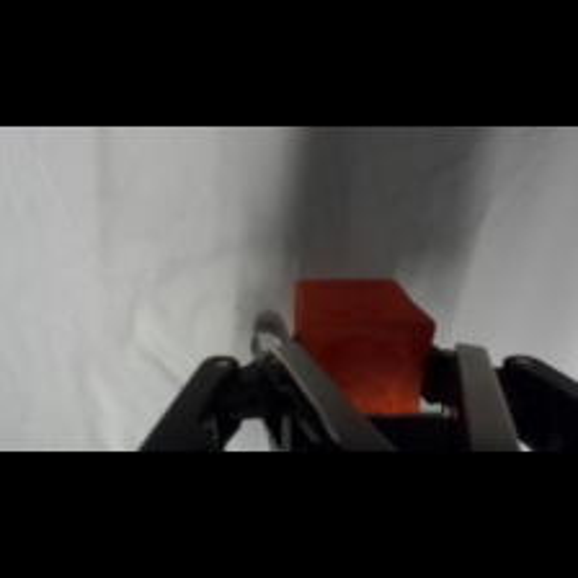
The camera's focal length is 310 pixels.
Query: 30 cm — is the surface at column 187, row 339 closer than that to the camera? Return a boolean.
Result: true
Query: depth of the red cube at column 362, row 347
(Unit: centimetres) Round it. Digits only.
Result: 12
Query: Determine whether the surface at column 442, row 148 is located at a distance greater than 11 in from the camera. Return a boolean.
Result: false
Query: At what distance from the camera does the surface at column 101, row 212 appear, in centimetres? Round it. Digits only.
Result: 20
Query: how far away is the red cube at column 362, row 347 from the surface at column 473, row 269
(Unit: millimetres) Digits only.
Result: 125
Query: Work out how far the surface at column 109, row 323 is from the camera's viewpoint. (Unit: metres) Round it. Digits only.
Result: 0.22
